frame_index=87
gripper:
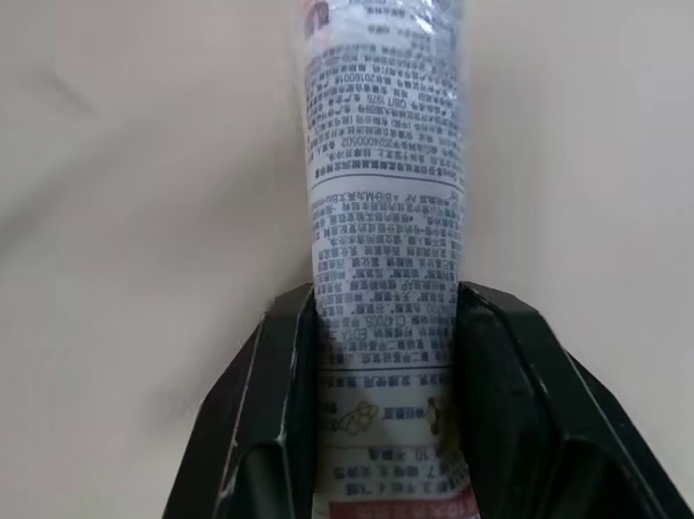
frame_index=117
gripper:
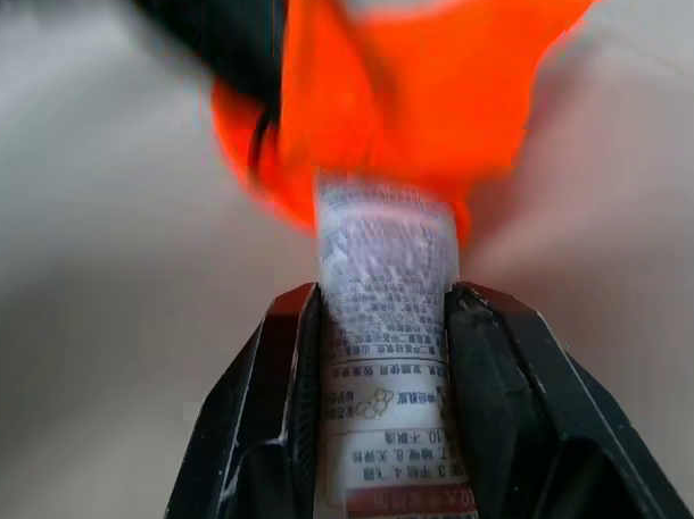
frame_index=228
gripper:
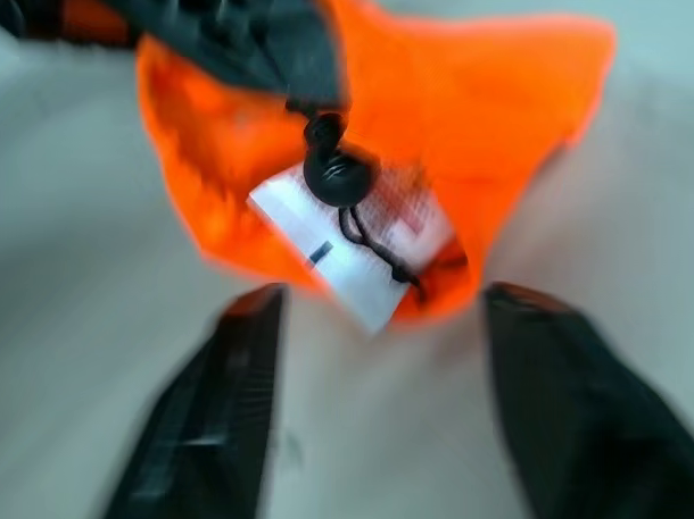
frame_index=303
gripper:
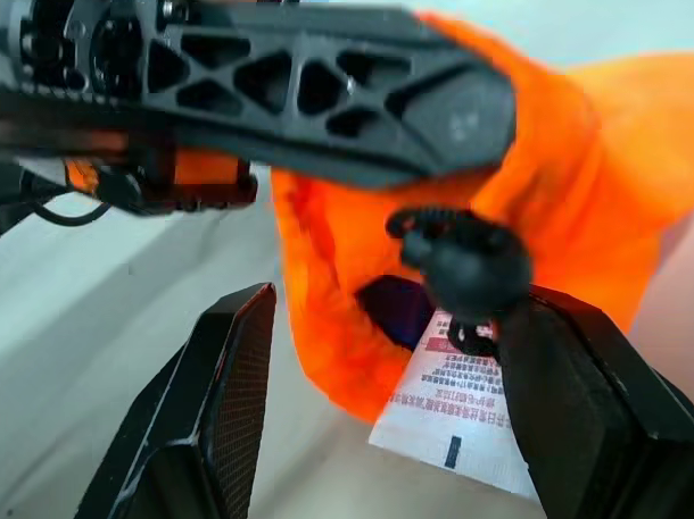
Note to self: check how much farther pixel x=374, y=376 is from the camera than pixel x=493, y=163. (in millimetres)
60 millimetres
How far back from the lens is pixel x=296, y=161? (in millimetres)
76 millimetres
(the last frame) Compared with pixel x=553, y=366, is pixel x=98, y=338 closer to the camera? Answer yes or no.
No
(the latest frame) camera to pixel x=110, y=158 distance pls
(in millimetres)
84 millimetres
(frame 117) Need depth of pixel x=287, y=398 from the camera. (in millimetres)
60 millimetres
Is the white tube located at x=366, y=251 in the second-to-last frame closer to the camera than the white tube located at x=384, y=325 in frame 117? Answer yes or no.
No
